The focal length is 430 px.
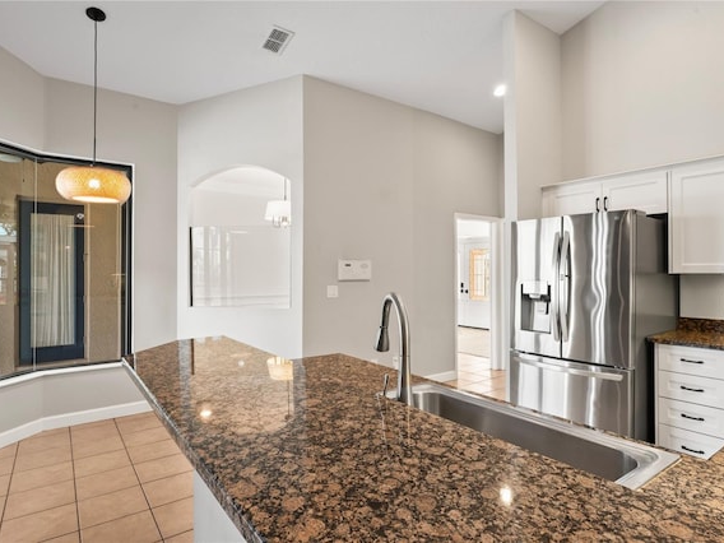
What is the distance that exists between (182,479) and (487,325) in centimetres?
810

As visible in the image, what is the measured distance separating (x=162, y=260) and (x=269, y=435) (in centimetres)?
407

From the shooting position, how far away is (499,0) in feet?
10.4

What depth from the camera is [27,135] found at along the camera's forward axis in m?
3.70

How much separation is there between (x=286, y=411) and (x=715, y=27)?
388 centimetres

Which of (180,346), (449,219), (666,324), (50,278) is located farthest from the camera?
(449,219)

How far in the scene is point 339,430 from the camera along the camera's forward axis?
3.33 feet

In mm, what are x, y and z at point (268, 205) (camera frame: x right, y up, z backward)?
(-932, 652, -4244)

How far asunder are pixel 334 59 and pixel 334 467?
3727 millimetres

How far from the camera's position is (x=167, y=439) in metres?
3.64

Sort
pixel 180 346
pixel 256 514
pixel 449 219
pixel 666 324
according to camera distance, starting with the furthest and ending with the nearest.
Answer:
pixel 449 219
pixel 666 324
pixel 180 346
pixel 256 514

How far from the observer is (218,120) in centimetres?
441

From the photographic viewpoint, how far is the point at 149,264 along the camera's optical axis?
4467 millimetres

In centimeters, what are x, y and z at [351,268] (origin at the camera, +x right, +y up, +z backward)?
(-11, 3, -430)

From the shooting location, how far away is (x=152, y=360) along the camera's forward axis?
69.6 inches

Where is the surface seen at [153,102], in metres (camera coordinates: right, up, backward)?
(-2.18, 1.77, -4.46)

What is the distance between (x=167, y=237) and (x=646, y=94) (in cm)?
459

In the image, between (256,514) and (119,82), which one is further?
(119,82)

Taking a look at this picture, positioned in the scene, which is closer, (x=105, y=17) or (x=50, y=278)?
(x=105, y=17)

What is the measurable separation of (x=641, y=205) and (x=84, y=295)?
494cm

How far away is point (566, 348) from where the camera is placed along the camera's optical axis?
117 inches

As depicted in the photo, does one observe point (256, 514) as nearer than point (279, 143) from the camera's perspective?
Yes

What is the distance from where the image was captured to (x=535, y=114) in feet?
11.5
